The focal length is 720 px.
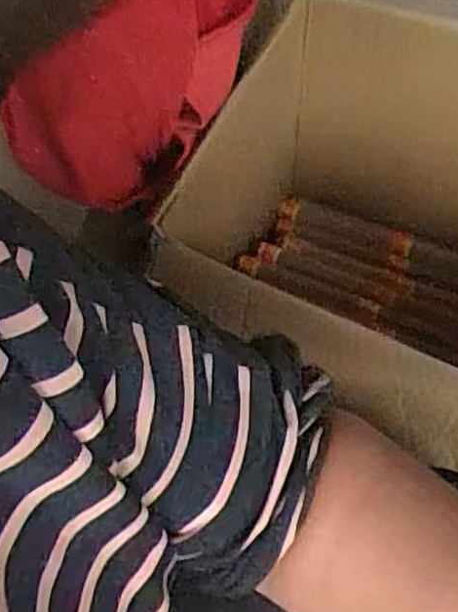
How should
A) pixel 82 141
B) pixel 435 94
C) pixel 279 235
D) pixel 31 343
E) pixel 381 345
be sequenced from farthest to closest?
pixel 279 235 → pixel 435 94 → pixel 82 141 → pixel 381 345 → pixel 31 343

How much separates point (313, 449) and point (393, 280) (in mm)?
551

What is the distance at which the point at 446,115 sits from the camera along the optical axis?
0.742 m

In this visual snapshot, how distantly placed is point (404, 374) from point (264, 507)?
0.798 ft

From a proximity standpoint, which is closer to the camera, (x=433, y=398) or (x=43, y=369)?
(x=43, y=369)

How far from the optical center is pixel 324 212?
0.903 metres

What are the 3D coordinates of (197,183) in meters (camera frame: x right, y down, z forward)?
(-0.042, -0.162, 0.941)

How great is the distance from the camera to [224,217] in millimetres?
953

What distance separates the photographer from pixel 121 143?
0.586 metres

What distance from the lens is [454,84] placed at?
704 mm

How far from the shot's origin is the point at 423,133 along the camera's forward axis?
30.48 inches

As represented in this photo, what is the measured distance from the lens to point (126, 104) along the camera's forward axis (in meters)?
0.569

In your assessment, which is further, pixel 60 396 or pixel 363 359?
pixel 363 359

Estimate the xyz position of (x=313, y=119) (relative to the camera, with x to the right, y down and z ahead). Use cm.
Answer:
(9.8, -21.6, 81.7)

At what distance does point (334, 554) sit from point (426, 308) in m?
0.556

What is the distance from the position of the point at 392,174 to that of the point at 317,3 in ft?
0.774

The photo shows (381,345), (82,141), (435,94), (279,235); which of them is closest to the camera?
(381,345)

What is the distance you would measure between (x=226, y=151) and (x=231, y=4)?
13.41 inches

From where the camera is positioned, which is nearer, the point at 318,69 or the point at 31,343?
the point at 31,343

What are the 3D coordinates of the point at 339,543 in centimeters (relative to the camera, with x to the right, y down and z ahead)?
(4.4, 9.4, 28.9)

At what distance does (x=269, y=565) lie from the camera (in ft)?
1.025

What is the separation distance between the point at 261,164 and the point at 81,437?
27.84 inches

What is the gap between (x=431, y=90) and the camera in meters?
0.723
